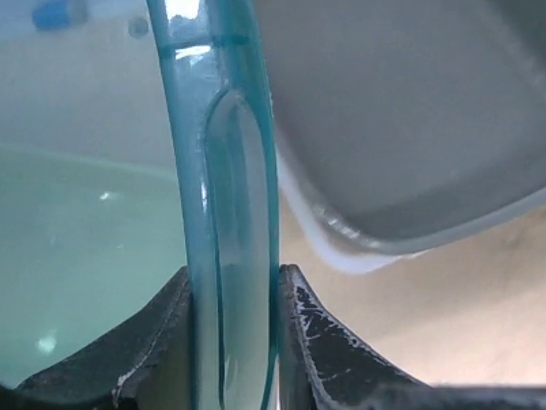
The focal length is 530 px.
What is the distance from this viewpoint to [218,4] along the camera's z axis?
0.379 ft

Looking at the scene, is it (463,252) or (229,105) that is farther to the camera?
(463,252)

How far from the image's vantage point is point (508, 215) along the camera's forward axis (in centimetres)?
35.2

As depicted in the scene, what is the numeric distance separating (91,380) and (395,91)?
0.427 m

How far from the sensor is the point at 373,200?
426 millimetres

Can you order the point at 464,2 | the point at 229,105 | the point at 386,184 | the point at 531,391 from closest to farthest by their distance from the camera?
the point at 531,391, the point at 229,105, the point at 386,184, the point at 464,2

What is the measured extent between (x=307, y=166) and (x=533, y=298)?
256 mm

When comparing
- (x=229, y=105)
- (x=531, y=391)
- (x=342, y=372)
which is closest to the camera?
(x=531, y=391)

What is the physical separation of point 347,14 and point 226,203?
42.1 centimetres

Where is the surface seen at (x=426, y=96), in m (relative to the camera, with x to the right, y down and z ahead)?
(0.133, -0.095, 0.456)

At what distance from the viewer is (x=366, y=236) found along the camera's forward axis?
35.4 cm

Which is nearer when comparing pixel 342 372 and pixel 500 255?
pixel 342 372

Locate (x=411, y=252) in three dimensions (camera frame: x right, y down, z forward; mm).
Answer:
(90, 31, 346)

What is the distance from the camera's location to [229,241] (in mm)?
121

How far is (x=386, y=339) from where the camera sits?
496 mm

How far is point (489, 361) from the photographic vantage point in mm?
490

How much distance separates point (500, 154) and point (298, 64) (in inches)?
7.47

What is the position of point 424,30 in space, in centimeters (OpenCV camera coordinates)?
(13.9, -16.0, 48.0)

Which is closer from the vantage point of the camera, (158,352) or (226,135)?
(158,352)

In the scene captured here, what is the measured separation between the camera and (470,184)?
0.420 meters

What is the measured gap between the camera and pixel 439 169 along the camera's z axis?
16.94 inches

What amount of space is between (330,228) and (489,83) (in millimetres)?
215

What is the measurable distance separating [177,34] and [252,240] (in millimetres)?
49
